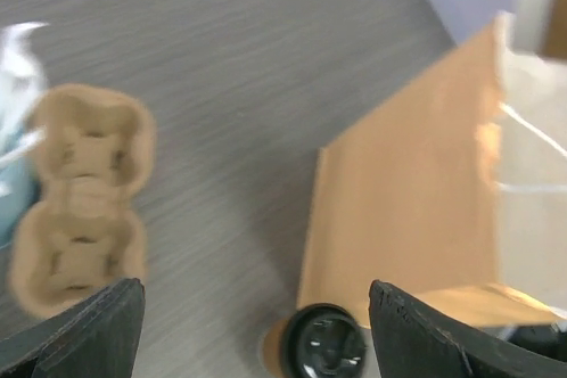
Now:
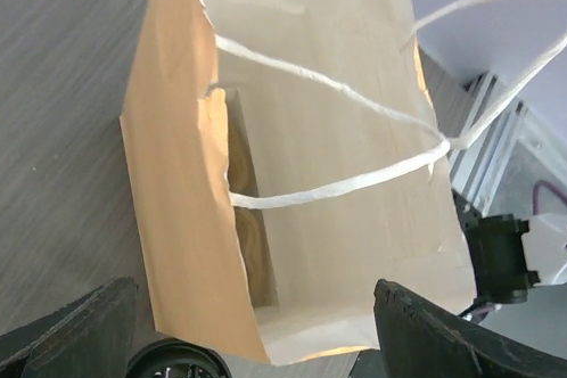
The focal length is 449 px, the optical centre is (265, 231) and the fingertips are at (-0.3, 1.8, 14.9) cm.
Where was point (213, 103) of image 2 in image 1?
[489, 129]
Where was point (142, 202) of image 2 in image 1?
[330, 206]
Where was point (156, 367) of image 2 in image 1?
[323, 317]
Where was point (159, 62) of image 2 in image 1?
[431, 104]
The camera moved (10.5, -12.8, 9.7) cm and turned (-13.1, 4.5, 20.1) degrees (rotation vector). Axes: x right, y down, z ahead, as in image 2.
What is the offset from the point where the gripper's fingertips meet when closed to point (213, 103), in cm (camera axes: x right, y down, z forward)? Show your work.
Match in image 1: (489, 129)
Lens distortion: small
Without the rotation = (489, 129) rotated by (13.1, -4.5, -20.1) degrees = (397, -52)
Disparity in x = 397 - 213 = 184 px
Pixels from centre = 397 - 265 = 132 px
Depth = (focal length * move right - pixels from centre * move ahead) / disparity = (449 * 10.5 - 132 * 9.7) / 184 = (4714.5 - 1280.4) / 184 = 3434.1 / 184 = 18.7 cm
Right of the camera = (x - centre x) * depth / focal length = (213 - 265) * 18.7 / 449 = -2.2 cm
Down from the camera = (y - centre y) * depth / focal length = (103 - 231) * 18.7 / 449 = -5.3 cm
Offset = (right, down, depth) - fingertips = (-2.2, -5.3, 18.7) - (-0.3, 1.8, 14.9) = (-1.9, -7.1, 3.8) cm
Between the fingers? no
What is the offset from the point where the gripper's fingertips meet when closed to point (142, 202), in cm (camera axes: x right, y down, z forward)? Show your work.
Match in image 1: (330, 206)
Lens distortion: small
Without the rotation = (330, 206) rotated by (13.1, -4.5, -20.1) degrees = (266, 87)
Disparity in x = 266 - 142 = 124 px
Pixels from centre = 266 - 265 = 1 px
Depth = (focal length * move right - pixels from centre * move ahead) / disparity = (449 * 10.5 - 1 * 9.7) / 124 = (4714.5 - 9.7) / 124 = 4704.8 / 124 = 37.9 cm
Right of the camera = (x - centre x) * depth / focal length = (142 - 265) * 37.9 / 449 = -10.4 cm
Down from the camera = (y - centre y) * depth / focal length = (202 - 231) * 37.9 / 449 = -2.4 cm
Offset = (right, down, depth) - fingertips = (-10.4, -2.4, 37.9) - (-0.3, 1.8, 14.9) = (-10.1, -4.2, 23.0) cm
Between the fingers? no
